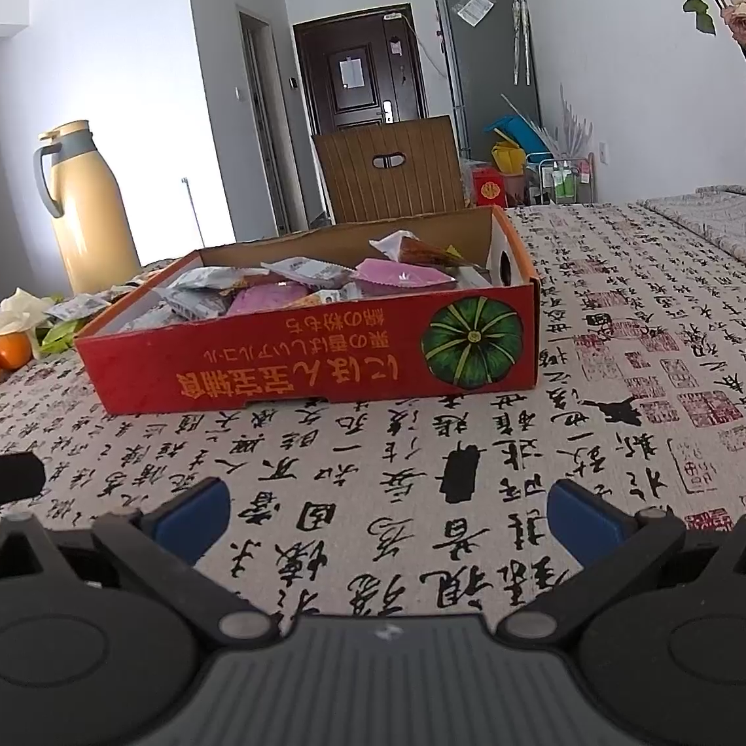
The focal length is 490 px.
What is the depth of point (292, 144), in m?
3.92
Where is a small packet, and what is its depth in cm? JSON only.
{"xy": [190, 304], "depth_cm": 34.5}
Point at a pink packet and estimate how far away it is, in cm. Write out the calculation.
Location: (259, 295)
Edges: (232, 302), (307, 291)
Span in the image = √((307 - 232)² + (302 - 291)²) = 76 px
Real span ≈ 6.3 cm
Distance from the camera = focal length × real span / span in the image = 490 × 6.3 / 76 = 40.6 cm
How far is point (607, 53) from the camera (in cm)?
141.1
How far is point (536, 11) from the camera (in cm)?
218.0
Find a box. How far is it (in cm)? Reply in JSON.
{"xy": [434, 342], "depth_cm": 28.1}
